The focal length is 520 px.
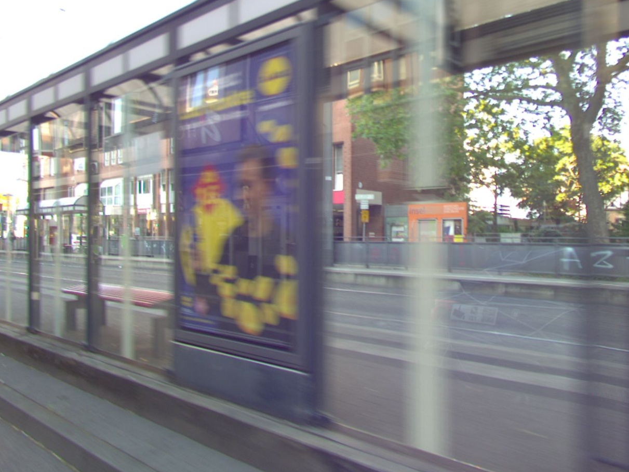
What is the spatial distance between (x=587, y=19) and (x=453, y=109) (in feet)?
1.92

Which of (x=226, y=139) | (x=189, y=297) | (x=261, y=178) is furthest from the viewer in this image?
(x=189, y=297)

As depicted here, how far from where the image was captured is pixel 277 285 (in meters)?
14.2

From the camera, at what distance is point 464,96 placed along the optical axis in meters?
2.27

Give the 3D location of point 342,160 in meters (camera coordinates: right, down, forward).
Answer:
(0.15, -0.40, 2.77)

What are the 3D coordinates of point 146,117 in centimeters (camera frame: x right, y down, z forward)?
(-223, -153, 696)

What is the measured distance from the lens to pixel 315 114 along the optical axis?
2.70 metres

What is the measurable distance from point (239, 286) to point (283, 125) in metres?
11.1

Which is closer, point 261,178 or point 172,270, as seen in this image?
point 261,178

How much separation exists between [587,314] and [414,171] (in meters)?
7.45

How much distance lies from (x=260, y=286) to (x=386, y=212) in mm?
11468

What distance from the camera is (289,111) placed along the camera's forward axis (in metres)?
2.88

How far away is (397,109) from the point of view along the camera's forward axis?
2.47m

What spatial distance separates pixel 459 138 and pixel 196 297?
31.8ft

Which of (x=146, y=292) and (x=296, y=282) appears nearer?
(x=146, y=292)

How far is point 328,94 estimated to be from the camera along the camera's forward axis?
8.95 ft

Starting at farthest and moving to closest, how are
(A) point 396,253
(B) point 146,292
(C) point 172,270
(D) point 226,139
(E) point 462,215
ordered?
(C) point 172,270 > (B) point 146,292 > (D) point 226,139 > (A) point 396,253 > (E) point 462,215

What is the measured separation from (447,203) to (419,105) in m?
0.45

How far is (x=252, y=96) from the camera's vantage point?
3121mm

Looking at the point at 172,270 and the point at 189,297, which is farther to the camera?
the point at 172,270

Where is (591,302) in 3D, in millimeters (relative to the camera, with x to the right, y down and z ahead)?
(5185, 1213, 9535)

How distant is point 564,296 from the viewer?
988 cm

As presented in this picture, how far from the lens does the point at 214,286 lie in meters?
13.5
